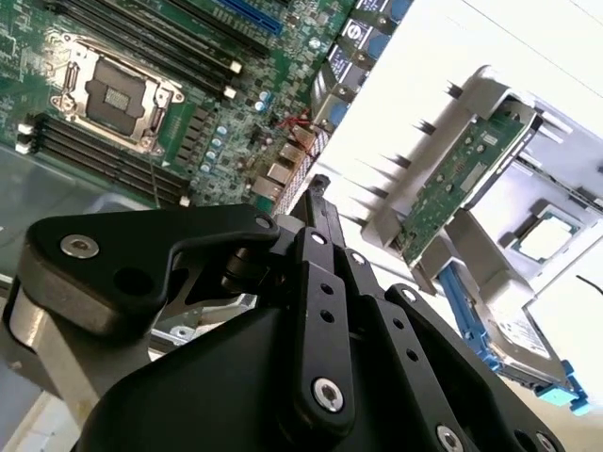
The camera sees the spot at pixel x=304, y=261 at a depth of 9.8 cm.
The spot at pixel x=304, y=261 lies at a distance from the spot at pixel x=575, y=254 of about 46.4 cm.
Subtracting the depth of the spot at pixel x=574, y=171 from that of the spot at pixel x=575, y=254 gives 6.1 cm.
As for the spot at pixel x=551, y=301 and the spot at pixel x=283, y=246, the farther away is the spot at pixel x=551, y=301.
